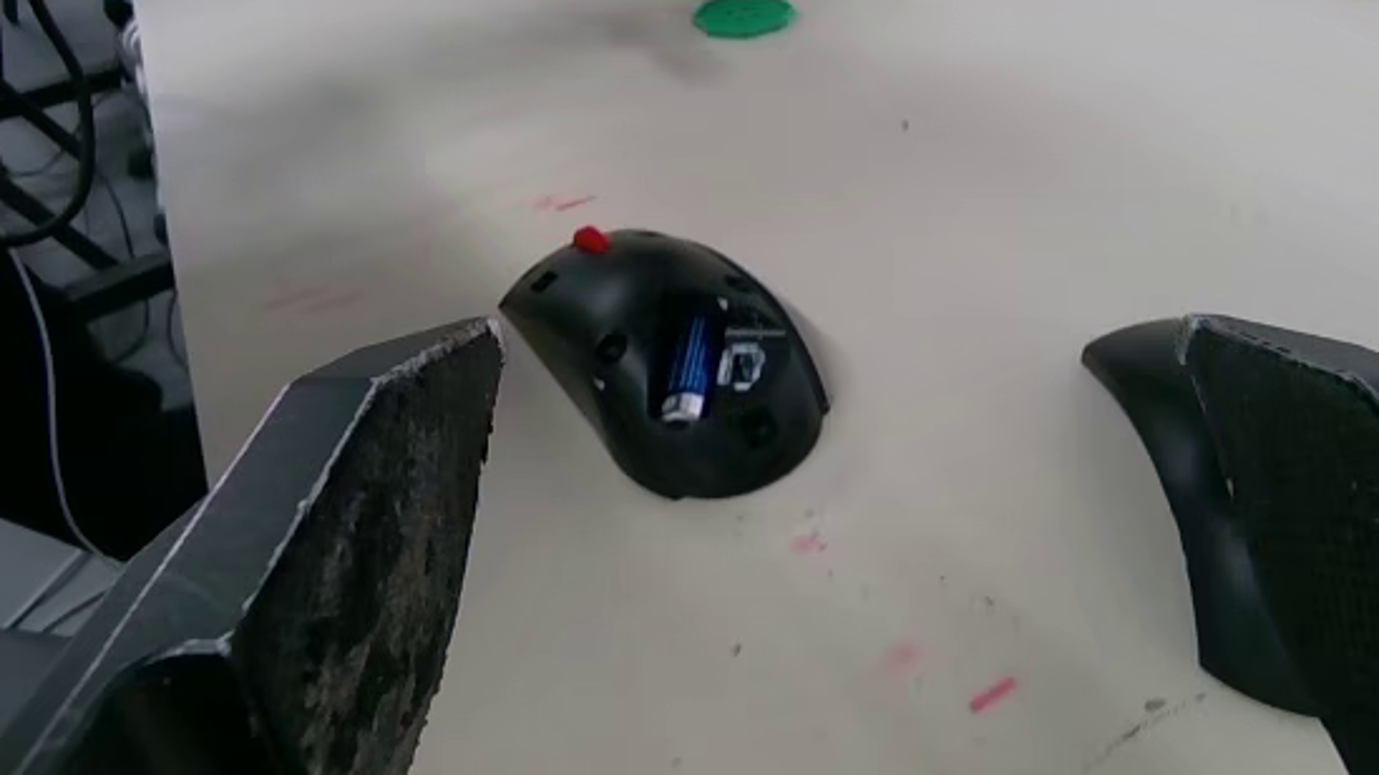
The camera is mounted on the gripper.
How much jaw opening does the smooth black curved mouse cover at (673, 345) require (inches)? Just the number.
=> 2.3
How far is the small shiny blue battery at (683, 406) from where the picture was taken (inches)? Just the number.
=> 9.6
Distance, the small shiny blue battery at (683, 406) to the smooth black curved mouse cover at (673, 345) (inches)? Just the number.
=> 0.7
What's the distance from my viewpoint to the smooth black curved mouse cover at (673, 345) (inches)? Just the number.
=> 10.1
